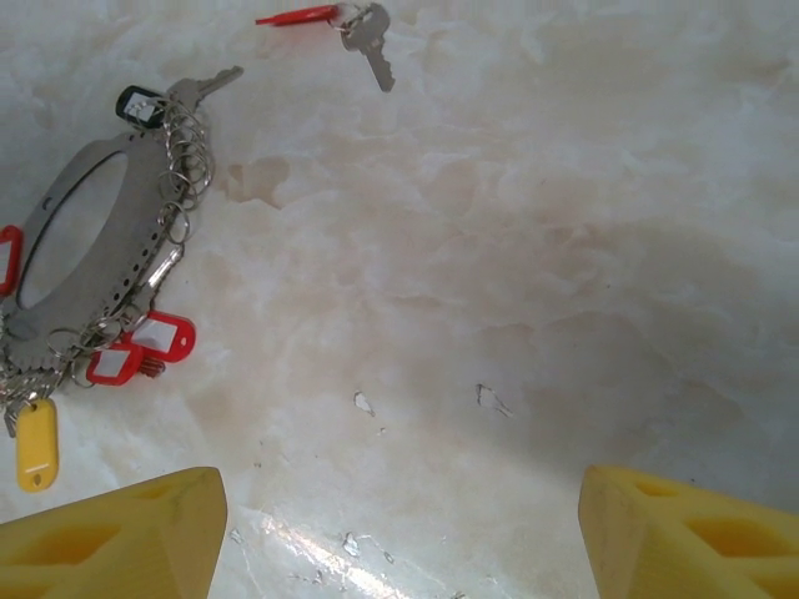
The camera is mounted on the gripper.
From the camera's view, to sweep the yellow tag located at 38,423 away from the gripper, do you sweep to the left?
Yes.
On which side should I place a label so it sits over the red tag located at 115,365, left or right?
Left.
Plotting raw top-origin pixel (x, y) centers on a standard y-up chart, which point sits nearer the chart's bottom, the yellow tag located at 38,423 or the red-tagged key located at 9,236?
The red-tagged key.
